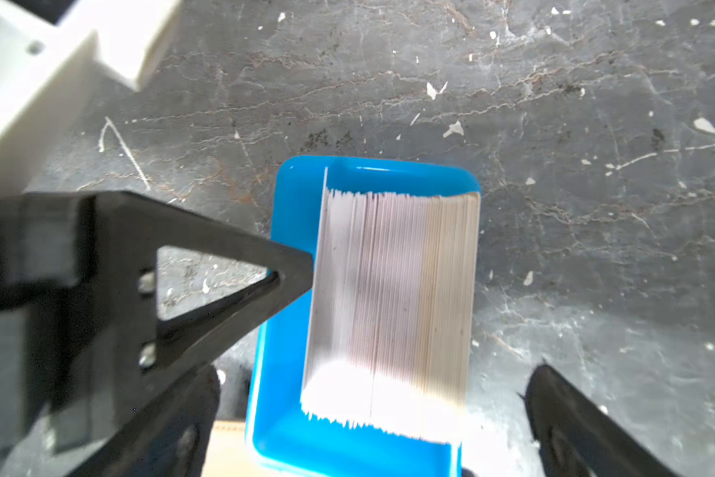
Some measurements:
Checking: how far is the small blue plastic tray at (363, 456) from my camera right now?
=> 149 mm
how far up or down should you move the gripper, in its own frame, to line up on the small blue plastic tray?
=> 78 mm down
The small blue plastic tray sideways from the fingers: how far?
=> 7 mm to the left
